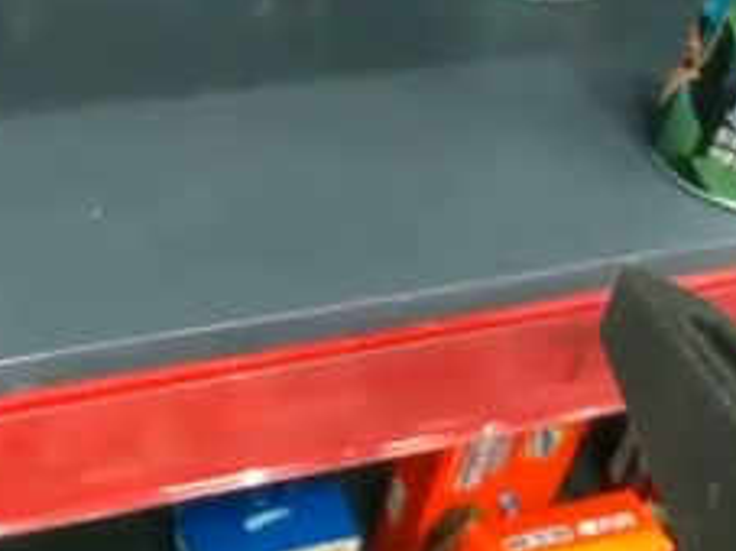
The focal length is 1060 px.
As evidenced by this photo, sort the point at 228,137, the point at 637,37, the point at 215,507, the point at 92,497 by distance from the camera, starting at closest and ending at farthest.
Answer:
the point at 92,497 → the point at 228,137 → the point at 637,37 → the point at 215,507

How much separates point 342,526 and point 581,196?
0.30m

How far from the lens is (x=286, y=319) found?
319 mm

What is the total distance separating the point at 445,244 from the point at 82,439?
13.6 cm

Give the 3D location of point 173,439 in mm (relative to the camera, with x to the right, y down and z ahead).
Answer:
(-56, 48, 303)

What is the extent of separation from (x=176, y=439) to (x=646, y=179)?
0.650 feet

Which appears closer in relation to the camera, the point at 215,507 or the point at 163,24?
the point at 163,24

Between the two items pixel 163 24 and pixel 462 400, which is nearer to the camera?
pixel 462 400

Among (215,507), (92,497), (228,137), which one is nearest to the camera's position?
(92,497)

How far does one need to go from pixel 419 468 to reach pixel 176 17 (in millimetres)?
362

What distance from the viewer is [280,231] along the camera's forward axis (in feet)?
1.15

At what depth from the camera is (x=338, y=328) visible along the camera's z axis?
0.33m

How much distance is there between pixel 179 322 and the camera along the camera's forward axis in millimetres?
309

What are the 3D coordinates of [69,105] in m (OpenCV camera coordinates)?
(-0.110, -0.064, 0.384)

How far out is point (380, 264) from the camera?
34.5 centimetres

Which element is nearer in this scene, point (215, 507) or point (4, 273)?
point (4, 273)

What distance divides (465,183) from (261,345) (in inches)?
4.28

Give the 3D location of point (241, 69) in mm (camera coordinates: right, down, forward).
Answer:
(-50, -81, 422)

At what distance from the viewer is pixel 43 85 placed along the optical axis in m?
0.39

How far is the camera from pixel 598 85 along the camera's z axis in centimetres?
45.3

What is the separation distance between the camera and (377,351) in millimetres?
325

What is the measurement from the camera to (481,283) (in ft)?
1.14

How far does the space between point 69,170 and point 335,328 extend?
0.11 metres
